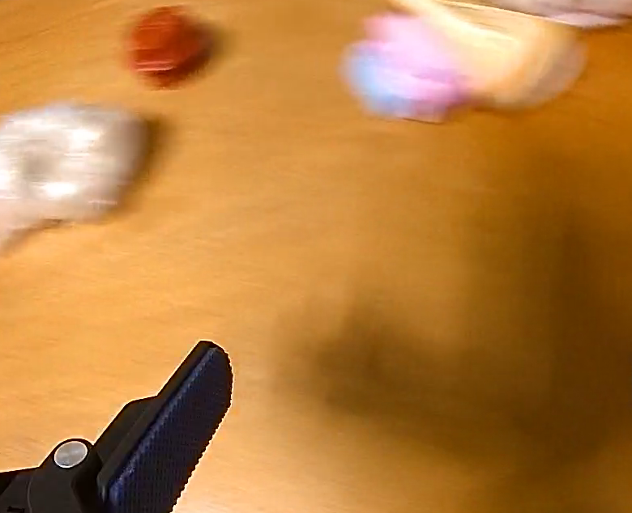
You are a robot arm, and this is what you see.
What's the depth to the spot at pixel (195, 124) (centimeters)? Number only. 24.3
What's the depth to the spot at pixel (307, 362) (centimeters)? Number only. 18.6
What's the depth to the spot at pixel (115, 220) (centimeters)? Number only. 22.8
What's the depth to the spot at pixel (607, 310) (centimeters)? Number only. 17.1
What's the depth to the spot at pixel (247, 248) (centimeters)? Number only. 20.9
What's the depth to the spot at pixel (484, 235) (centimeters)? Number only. 19.3
